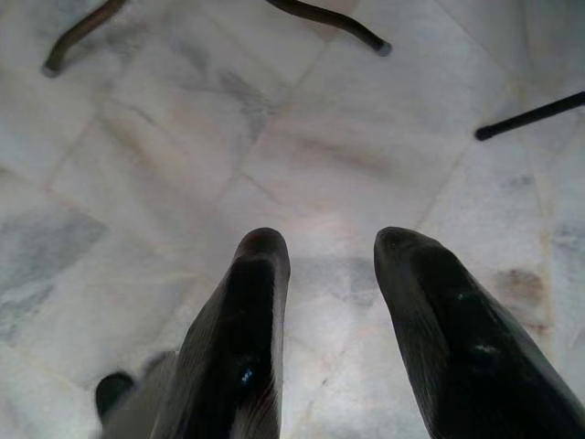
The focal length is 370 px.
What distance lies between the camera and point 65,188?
652mm

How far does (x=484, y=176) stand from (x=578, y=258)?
0.225m

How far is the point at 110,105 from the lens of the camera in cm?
68.0

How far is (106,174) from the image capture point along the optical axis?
0.657 metres

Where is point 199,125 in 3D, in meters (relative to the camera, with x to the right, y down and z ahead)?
(-0.169, -0.168, 0.675)

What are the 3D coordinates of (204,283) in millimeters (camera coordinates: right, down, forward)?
(-150, 113, 632)

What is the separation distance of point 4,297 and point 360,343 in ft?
2.002

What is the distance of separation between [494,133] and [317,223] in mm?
386

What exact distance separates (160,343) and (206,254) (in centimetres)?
16.4

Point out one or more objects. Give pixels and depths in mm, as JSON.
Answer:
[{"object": "pale marble floor", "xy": [136, 184], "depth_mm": 655}]

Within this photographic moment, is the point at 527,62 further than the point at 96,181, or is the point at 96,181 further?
the point at 527,62

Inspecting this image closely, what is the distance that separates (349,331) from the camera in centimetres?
63.1

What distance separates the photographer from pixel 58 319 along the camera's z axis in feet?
2.023

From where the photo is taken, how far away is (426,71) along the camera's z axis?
2.484 feet

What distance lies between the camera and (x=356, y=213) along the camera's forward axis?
2.165ft

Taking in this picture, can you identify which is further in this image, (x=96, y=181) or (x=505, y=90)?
(x=505, y=90)

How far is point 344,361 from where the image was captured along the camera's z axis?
0.624 metres
